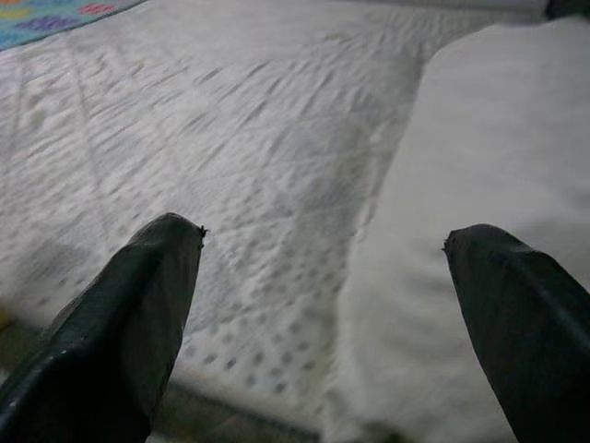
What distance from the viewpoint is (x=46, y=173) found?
1.513ft

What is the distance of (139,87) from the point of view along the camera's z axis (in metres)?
0.667

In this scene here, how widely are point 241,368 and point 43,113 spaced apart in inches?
21.42

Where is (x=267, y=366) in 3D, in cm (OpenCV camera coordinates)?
(-2.0, 10.8, 27.7)

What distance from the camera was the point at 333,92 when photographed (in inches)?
26.21

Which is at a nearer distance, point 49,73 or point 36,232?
point 36,232

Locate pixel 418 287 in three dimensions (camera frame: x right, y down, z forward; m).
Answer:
(0.069, 0.039, 0.213)

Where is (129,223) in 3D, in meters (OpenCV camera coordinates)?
(-0.173, 0.005, 0.392)

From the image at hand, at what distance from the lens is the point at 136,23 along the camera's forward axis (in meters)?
1.006

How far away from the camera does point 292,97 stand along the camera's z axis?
25.46 inches

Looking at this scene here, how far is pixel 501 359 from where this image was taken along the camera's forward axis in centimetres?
7.9

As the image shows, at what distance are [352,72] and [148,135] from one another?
41.9 cm

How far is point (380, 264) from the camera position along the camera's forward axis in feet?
0.801

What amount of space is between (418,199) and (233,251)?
7.24 inches

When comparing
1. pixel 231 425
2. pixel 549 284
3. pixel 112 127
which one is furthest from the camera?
pixel 112 127

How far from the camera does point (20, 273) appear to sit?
342 mm

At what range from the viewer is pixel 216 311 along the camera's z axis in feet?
1.023

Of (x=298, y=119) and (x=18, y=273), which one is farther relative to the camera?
(x=298, y=119)

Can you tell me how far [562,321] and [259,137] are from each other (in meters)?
0.500

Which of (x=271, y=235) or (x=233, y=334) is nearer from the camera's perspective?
(x=233, y=334)

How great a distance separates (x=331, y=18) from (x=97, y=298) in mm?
1163

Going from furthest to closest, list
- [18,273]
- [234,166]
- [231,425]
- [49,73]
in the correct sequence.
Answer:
[49,73] → [234,166] → [18,273] → [231,425]

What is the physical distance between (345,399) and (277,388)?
53 mm
